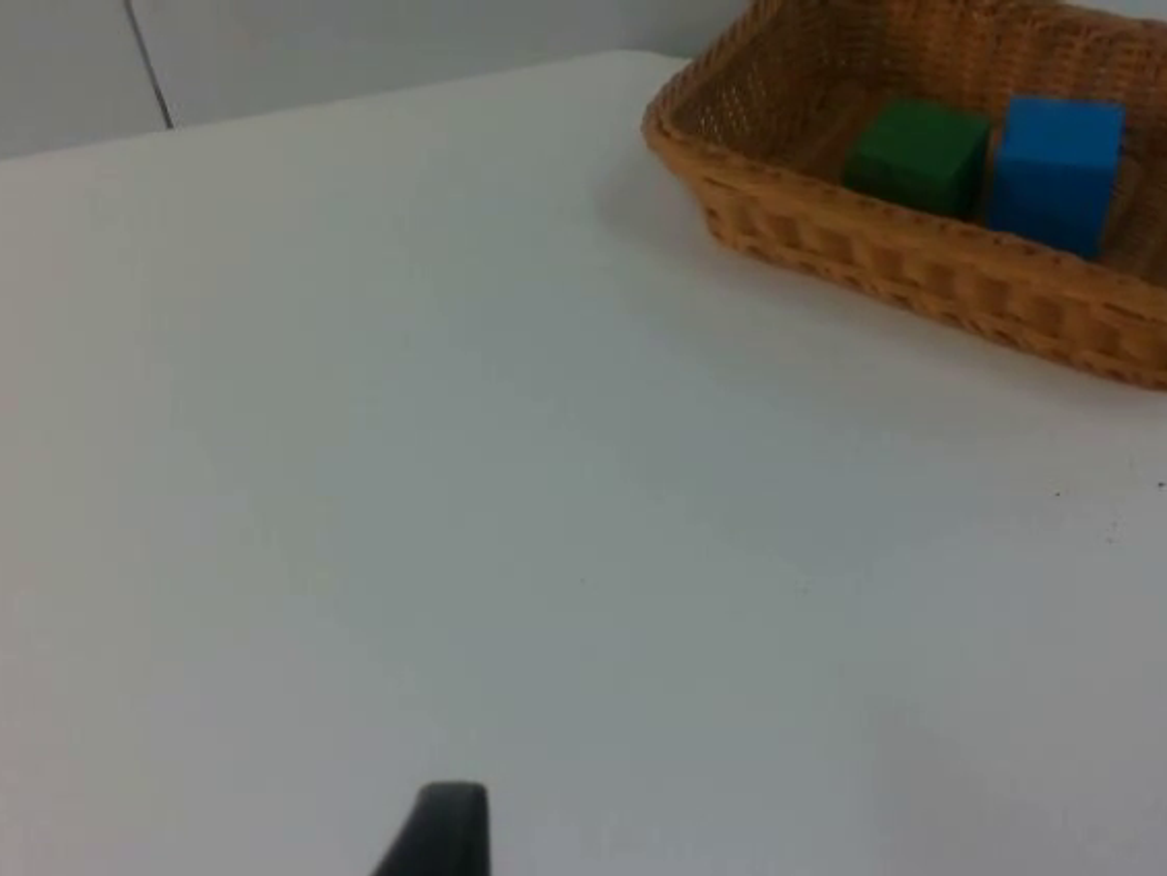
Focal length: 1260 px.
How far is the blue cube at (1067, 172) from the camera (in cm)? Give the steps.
Real size ≈ 4.9 cm
Edges: (996, 157), (1113, 183)
Size in the image = √((1113 − 996)² + (183 − 157)²) = 120 px
Depth = focal length × real size / size in the image = 1260 × 4.9 / 120 = 51.5 cm
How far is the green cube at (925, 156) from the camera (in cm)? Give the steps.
Real size ≈ 5.7 cm
Edges: (859, 138), (985, 172)
Size in the image = √((985 − 859)² + (172 − 138)²) = 131 px
Depth = focal length × real size / size in the image = 1260 × 5.7 / 131 = 54.8 cm
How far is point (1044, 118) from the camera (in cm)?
56.5
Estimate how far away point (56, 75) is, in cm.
69.4
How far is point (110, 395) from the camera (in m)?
0.592
